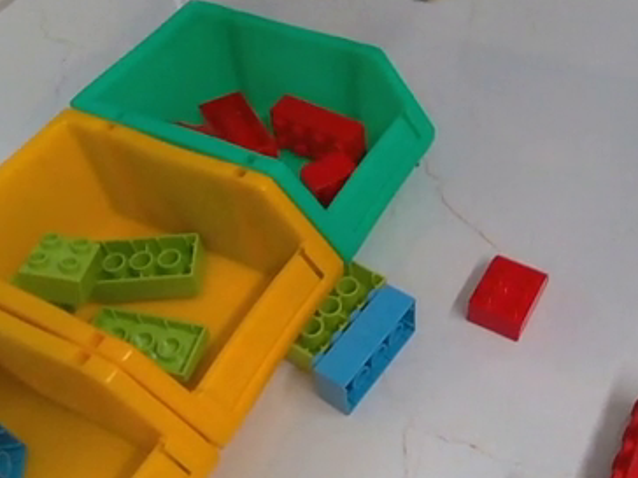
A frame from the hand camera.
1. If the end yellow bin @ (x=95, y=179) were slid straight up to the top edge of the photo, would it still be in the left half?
Yes.
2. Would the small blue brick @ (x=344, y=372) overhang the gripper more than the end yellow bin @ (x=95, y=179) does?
No.
